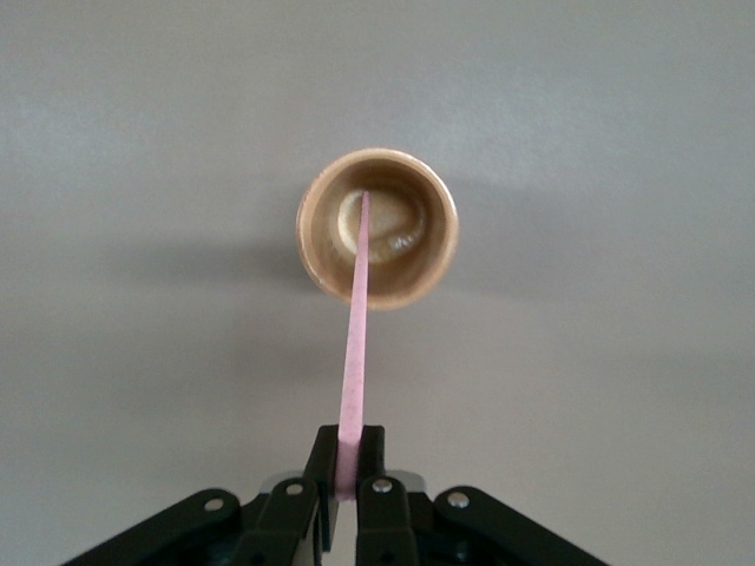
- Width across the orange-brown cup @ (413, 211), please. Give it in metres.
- 0.089 metres
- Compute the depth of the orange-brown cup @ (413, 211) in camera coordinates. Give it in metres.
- 0.318 metres
